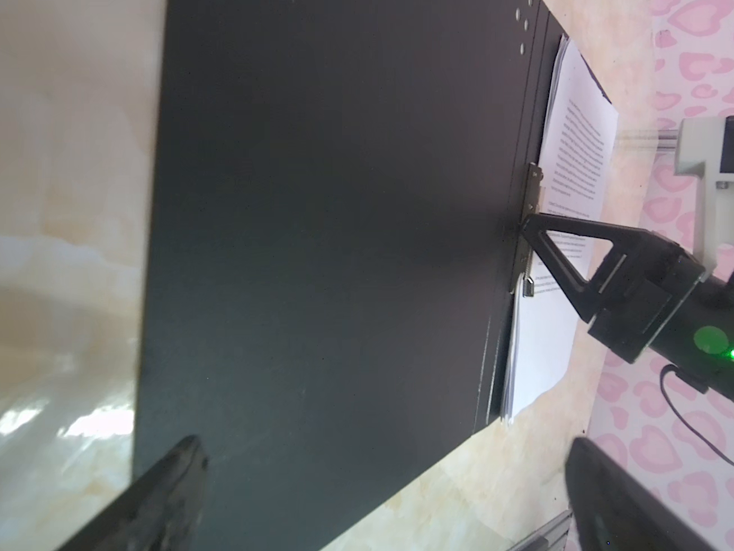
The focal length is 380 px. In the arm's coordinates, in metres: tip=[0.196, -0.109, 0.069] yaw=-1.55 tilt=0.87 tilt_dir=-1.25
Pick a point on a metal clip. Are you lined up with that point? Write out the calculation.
Metal clip: pixel (531, 198)
Spot straight below the gripper: (246, 367)
Offset right in the image ≈ 0.247 m
Offset up in the image ≈ 0.033 m
Image right, in the arm's axes = (cos(yaw), sin(yaw)) = (cos(-1.55), sin(-1.55)) = (0.021, -1.000)
Image up, in the arm's axes = (-sin(yaw), cos(yaw)) = (1.000, 0.021)
Move = offset right × image right + offset up × image up = 0.247 × (0.021, -1.000) + 0.033 × (1.000, 0.021) = (0.038, -0.246) m
Goal = tip + move = (0.196, -0.109) + (0.038, -0.246) = (0.234, -0.355) m
Distance to move = √(0.038² + (-0.246)²) = 0.249 m
Lined up (within 0.02 m)? 0.249 ≥ 0.02, so no
